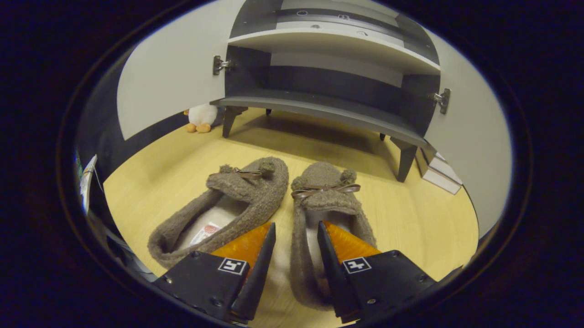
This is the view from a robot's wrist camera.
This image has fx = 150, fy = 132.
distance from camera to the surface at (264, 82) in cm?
42.0 cm.

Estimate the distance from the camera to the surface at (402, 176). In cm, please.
26.1 cm.

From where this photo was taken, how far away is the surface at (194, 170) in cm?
24.3 cm.

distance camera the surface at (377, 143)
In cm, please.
41.7 cm.

